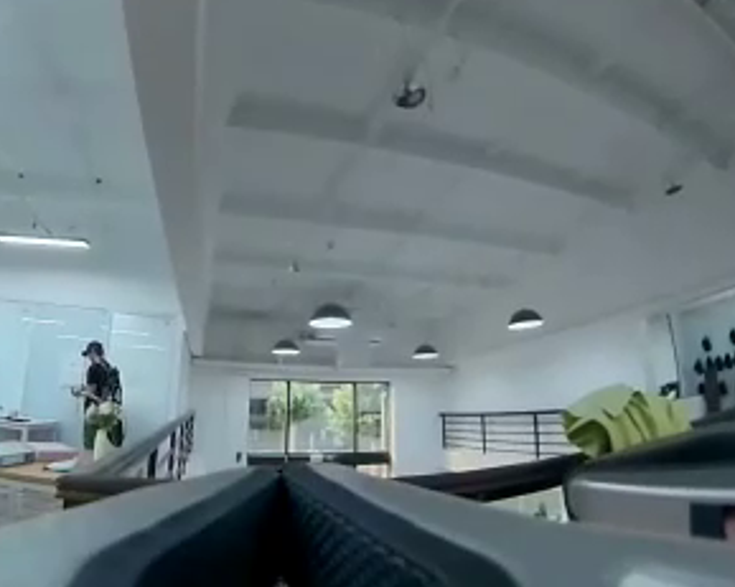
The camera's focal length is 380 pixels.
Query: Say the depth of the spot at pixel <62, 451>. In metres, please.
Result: 1.63
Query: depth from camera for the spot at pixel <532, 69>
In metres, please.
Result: 2.86
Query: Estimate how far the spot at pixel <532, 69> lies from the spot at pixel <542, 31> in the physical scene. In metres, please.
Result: 0.36
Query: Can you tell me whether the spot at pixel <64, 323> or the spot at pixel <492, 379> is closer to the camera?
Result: spot at pixel <64, 323>
